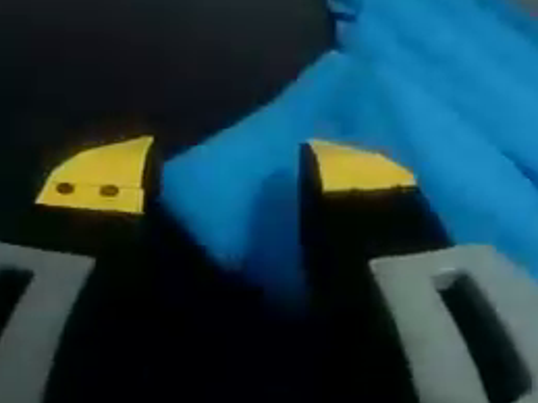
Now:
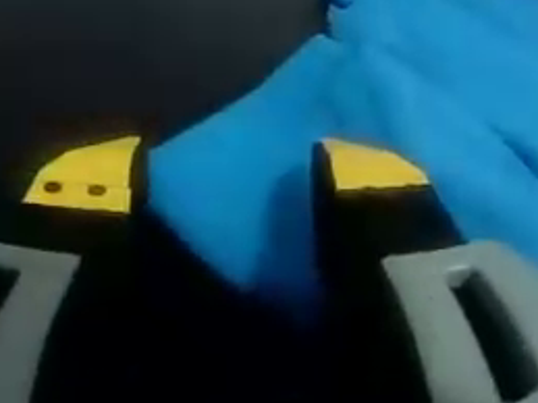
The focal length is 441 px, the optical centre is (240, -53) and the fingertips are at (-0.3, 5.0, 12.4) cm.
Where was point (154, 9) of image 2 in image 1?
[164, 18]
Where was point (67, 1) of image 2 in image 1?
[80, 7]
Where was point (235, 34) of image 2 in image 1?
[245, 45]
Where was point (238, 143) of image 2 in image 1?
[255, 155]
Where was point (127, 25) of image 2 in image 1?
[139, 35]
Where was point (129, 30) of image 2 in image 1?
[142, 39]
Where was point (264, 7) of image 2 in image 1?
[272, 21]
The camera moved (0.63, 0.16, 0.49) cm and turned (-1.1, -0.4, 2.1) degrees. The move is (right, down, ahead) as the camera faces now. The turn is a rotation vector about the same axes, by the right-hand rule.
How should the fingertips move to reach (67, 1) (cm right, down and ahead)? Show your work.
Match in image 1: (80, 7)
Lens distortion: too large to triangulate
Depth by eye ≈ 21.3 cm
Right of the camera ≈ -8.9 cm
Down from the camera ≈ 2.7 cm
Offset = (right, down, depth) - fingertips = (-8.9, 2.7, 21.3) - (-0.3, 5.0, 12.4) = (-8.6, -2.3, 8.9) cm
Would the fingertips close on that exact spot? no
